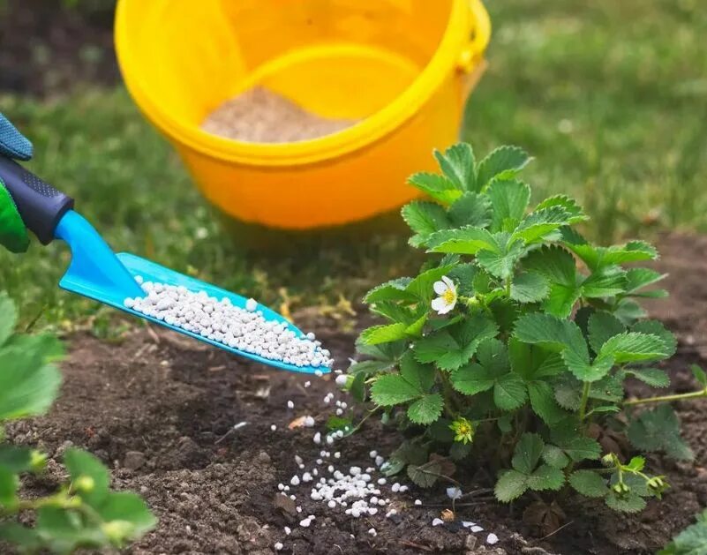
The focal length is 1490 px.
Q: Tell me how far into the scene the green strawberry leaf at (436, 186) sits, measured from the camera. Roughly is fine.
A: Roughly 90 cm
